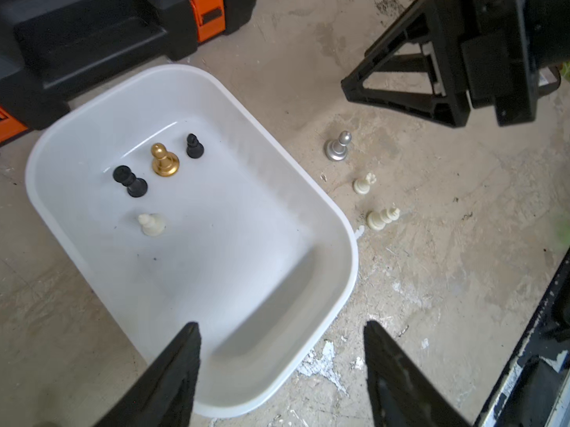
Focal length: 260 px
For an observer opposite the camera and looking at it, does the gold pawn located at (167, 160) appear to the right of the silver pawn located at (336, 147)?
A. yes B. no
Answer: A
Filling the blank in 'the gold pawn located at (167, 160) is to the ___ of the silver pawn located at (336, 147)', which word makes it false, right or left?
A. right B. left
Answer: A
